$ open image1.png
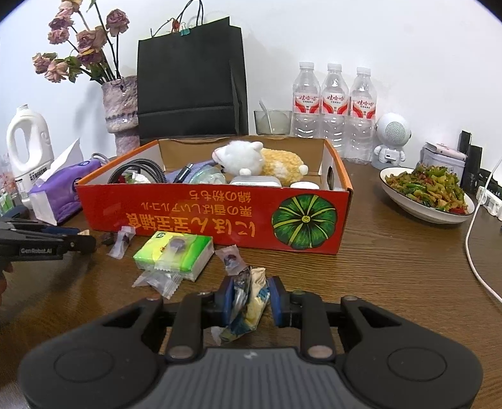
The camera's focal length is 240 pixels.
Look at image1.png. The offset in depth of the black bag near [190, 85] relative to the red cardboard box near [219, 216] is 23.6 centimetres.
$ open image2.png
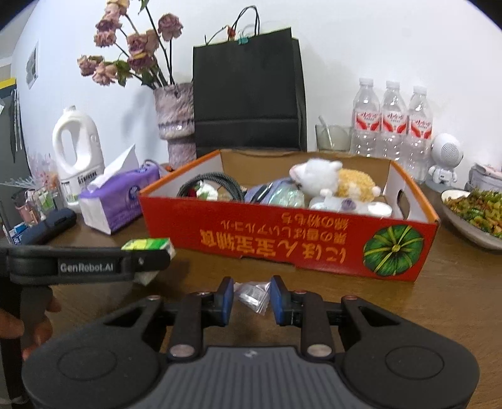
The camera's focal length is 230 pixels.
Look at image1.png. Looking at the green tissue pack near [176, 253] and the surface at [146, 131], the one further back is the surface at [146, 131].
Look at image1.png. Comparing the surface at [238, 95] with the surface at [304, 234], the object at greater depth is the surface at [238, 95].
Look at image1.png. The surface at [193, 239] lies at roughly 22.0 centimetres from the camera.
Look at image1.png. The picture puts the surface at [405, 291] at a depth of 17.3 centimetres.
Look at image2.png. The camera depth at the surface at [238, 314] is 19.1 centimetres.
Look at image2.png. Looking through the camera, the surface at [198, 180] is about 27.5 centimetres away.
